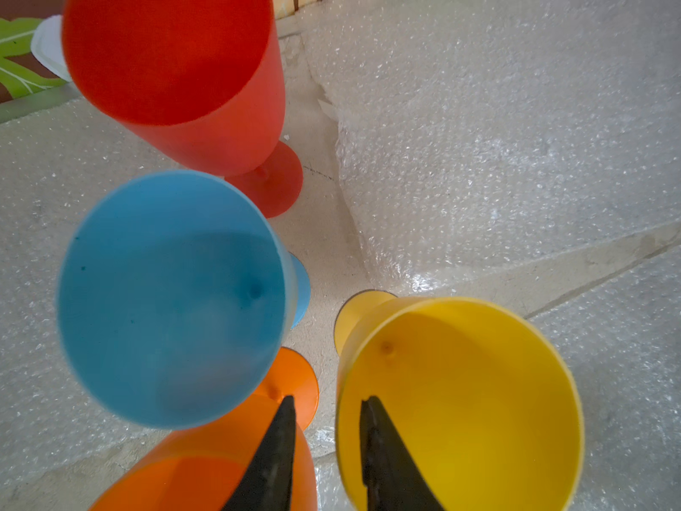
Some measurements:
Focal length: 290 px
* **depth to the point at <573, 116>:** 28.9 cm
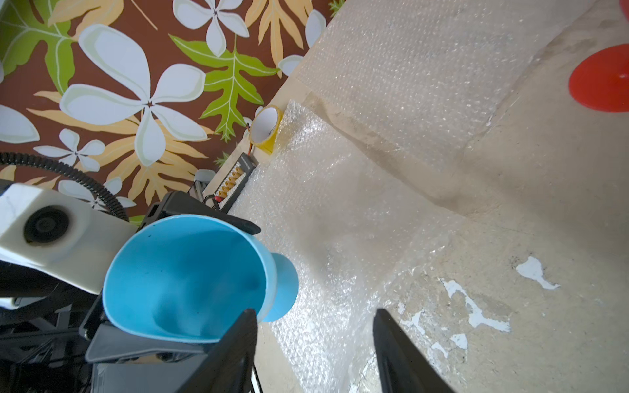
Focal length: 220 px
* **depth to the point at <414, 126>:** 33.1 cm
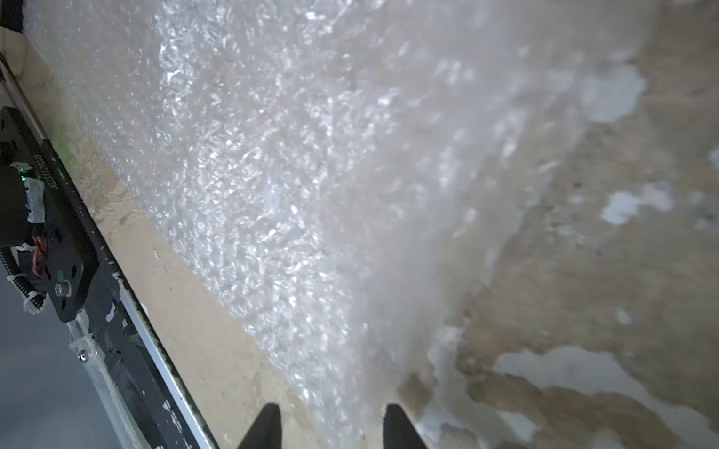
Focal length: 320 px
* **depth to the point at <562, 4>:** 9.3 cm
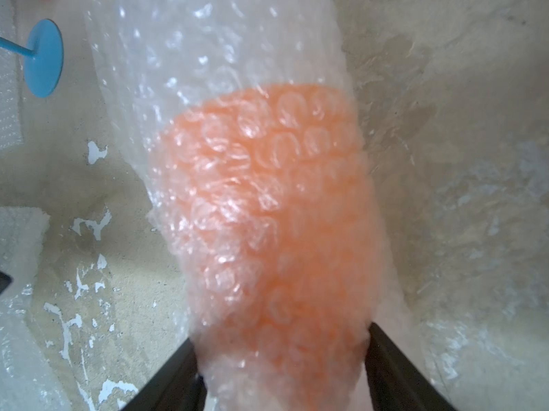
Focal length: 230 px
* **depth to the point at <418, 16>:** 11.5 cm
